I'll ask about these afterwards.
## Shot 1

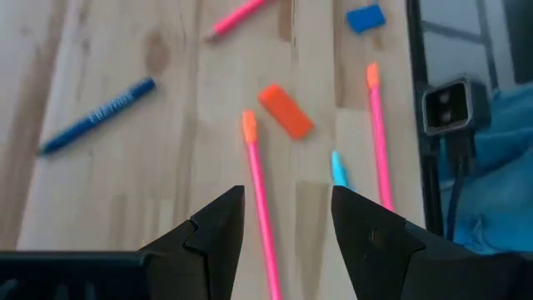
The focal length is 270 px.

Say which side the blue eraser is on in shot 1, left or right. right
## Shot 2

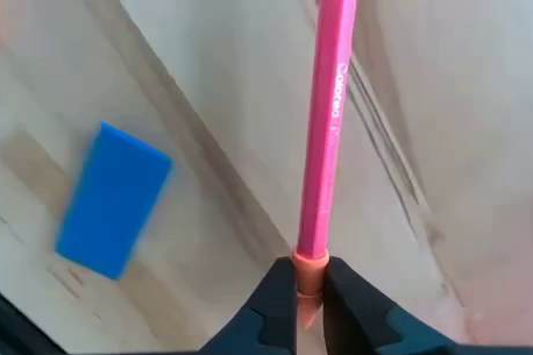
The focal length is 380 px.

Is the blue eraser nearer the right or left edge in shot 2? left
